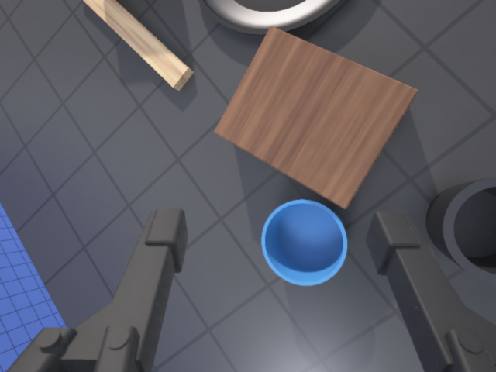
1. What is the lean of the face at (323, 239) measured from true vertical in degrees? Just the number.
90
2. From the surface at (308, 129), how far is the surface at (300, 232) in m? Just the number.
0.072
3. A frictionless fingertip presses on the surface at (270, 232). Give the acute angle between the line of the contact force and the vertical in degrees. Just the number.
87
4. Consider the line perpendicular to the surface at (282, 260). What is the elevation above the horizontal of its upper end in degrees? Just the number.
4
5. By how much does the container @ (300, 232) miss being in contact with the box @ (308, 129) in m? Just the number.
0.004
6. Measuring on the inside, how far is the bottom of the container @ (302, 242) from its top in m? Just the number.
0.028
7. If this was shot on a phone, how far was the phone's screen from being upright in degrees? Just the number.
71
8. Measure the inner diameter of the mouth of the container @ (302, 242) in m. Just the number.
0.047
